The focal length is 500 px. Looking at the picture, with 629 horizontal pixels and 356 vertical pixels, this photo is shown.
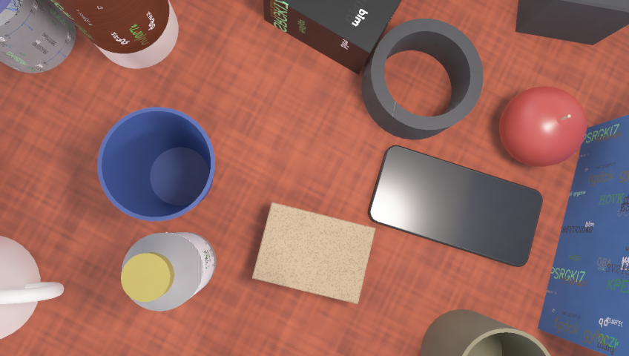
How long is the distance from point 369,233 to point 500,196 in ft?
0.438

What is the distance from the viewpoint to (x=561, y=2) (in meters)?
0.429

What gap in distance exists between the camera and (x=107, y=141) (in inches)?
14.42

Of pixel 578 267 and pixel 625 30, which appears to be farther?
pixel 625 30

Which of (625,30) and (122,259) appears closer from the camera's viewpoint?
(122,259)

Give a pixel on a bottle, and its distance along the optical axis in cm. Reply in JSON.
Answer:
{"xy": [167, 269], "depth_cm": 31.6}

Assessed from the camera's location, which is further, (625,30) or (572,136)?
(625,30)

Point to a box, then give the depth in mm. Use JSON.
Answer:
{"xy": [314, 253], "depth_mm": 432}

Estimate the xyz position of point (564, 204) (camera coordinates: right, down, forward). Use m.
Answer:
(0.240, 0.025, 0.484)

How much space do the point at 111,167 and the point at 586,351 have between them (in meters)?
0.450

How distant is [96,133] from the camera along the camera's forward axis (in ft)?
1.501

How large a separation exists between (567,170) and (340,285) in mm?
250

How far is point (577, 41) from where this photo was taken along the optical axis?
0.498 meters

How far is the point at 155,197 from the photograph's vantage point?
0.443 metres

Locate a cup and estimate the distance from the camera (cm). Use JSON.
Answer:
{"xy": [156, 164], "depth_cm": 45.5}

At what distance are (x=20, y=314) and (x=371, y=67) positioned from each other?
35.7cm

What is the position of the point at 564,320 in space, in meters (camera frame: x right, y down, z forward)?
(0.214, 0.122, 0.432)

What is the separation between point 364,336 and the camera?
457 millimetres

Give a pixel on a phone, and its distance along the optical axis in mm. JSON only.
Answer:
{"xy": [455, 206], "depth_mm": 467}

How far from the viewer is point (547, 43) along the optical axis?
49.9cm

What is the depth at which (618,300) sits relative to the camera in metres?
0.376
